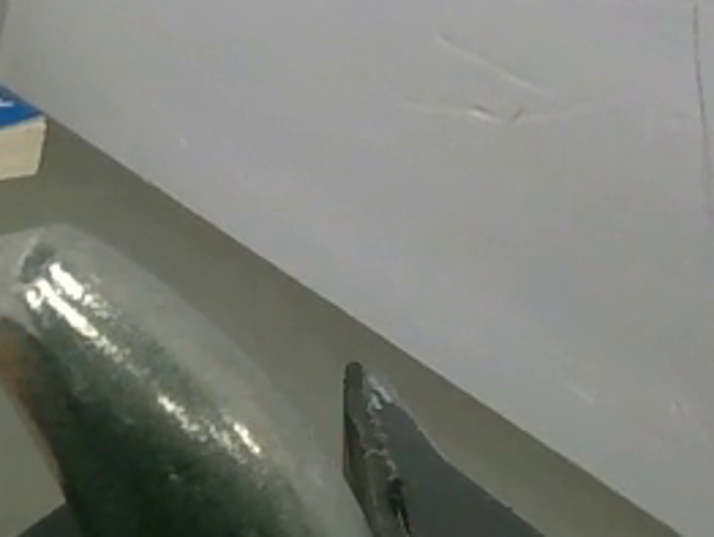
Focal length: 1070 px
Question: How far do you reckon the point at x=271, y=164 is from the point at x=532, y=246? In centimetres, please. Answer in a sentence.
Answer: The direct distance between the point at x=271, y=164 and the point at x=532, y=246 works out to 15.3 centimeters.

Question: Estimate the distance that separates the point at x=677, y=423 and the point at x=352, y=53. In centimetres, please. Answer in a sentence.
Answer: The 3D distance between the point at x=677, y=423 and the point at x=352, y=53 comes to 24.1 centimeters.

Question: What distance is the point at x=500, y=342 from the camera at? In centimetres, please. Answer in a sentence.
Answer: The camera is separated from the point at x=500, y=342 by 54.9 centimeters.

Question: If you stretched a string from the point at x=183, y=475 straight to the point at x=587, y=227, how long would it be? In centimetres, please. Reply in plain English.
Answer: Straight-line distance, the point at x=183, y=475 to the point at x=587, y=227: 46.8 centimeters.

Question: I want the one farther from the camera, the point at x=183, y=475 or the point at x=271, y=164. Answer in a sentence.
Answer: Of the point at x=183, y=475 and the point at x=271, y=164, the one with the larger depth is the point at x=271, y=164.

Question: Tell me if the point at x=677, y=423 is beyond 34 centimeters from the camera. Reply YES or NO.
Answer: YES.

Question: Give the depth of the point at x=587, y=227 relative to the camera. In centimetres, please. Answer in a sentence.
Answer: The distance between the lens and the point at x=587, y=227 is 51.2 centimeters.

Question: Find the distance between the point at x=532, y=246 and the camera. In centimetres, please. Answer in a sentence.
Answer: Measured from the camera, the point at x=532, y=246 is 52.8 centimeters away.

